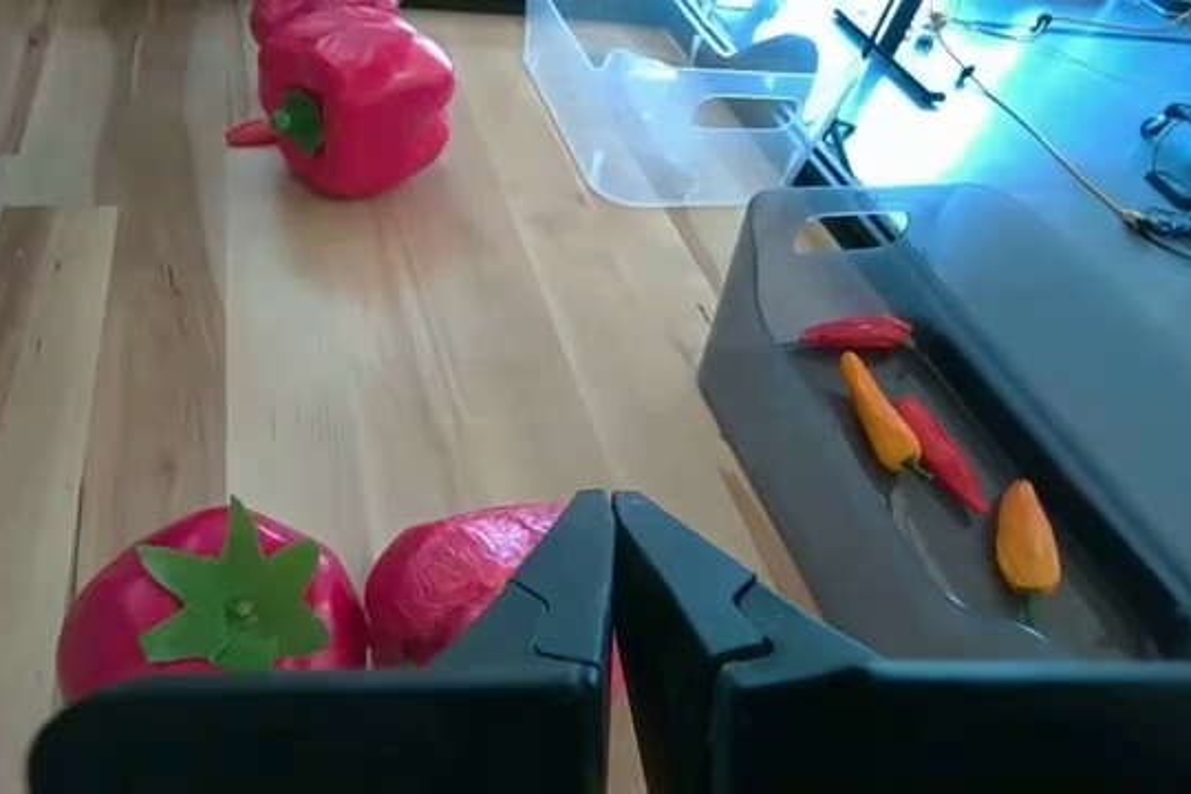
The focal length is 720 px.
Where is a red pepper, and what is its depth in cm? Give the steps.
Location: (356, 73)
Endpoints: (274, 126), (450, 67)
Apparent size = √((450 − 274)² + (126 − 67)²) = 186 px
True size ≈ 8.4 cm
Distance = focal length × true size ÷ apparent size = 720 × 8.4 ÷ 186 = 32.5 cm
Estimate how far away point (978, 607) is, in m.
0.260
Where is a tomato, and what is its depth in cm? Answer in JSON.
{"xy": [126, 620], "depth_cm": 14.7}
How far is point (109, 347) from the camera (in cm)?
26.6
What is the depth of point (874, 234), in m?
0.317
